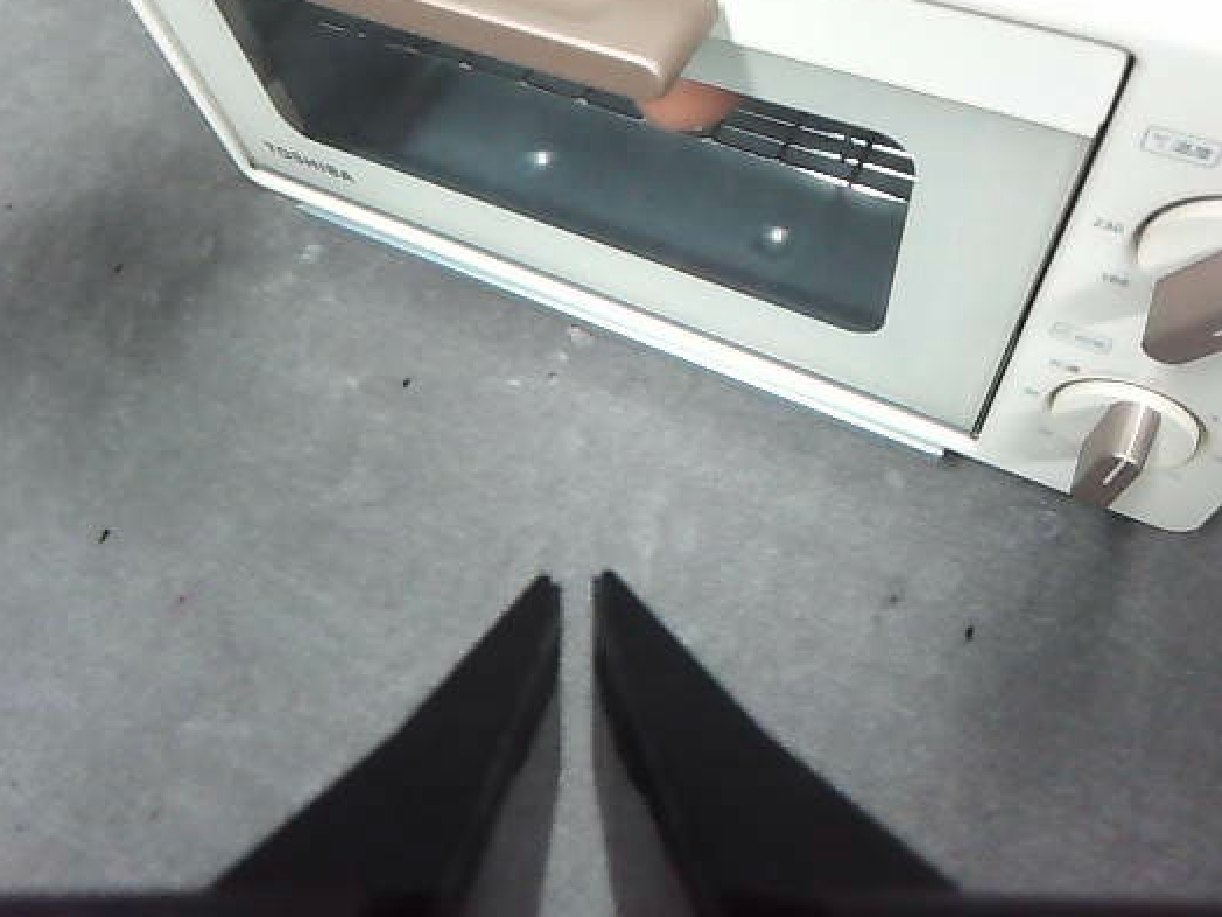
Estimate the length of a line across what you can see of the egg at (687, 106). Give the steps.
Real size ≈ 2.4 cm
Endpoints: (642, 106), (735, 106)
Size in pixels = 735 − 642 = 93 px
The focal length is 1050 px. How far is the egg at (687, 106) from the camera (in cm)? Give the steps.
Depth = focal length × real size / size in pixels = 1050 × 2.4 / 93 = 27.1 cm
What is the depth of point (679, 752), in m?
0.081
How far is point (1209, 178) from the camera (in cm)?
19.9
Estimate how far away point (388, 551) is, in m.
0.370
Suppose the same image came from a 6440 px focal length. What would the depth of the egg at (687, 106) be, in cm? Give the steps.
Depth = focal length × real size / size in pixels = 6440 × 2.4 / 93 = 166.2 cm
